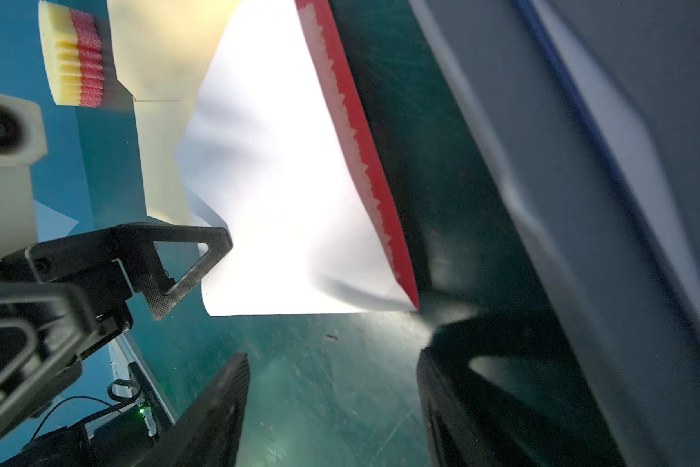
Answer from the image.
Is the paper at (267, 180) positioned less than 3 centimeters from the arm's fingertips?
No.
